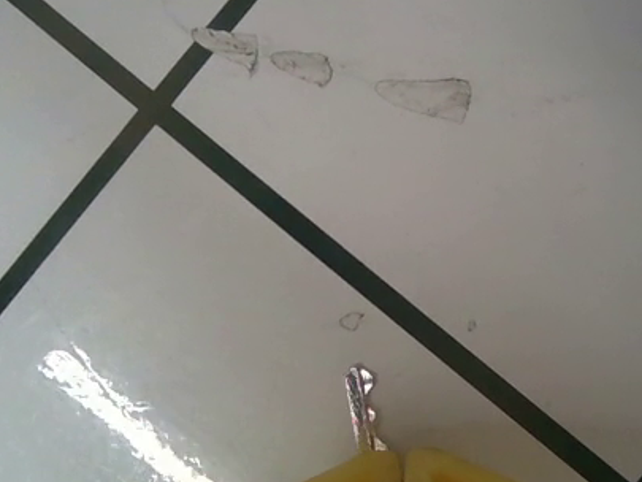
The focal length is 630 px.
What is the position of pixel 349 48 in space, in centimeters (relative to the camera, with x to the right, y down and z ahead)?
(0.5, -3.1, 10.3)

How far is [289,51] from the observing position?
0.105 meters

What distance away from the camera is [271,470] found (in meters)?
0.100

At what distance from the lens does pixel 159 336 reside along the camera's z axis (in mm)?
104

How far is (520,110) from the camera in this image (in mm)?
97

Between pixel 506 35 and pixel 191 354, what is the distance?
0.072 meters

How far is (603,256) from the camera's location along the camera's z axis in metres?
0.093

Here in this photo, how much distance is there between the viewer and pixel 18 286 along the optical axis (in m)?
0.109

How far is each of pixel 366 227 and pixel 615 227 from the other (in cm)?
3.9

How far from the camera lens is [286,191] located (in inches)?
4.05

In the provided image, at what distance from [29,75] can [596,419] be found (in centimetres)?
10.9

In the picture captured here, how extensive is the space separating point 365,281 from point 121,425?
46 millimetres

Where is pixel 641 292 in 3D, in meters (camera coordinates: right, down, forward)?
(0.050, 0.008, 0.092)

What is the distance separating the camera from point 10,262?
4.32 inches

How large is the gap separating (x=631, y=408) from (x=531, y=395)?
0.050 ft

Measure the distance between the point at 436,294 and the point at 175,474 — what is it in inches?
2.00

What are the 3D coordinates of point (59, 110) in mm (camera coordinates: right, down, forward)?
(-44, -22, 110)

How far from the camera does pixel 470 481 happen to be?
0.256 ft
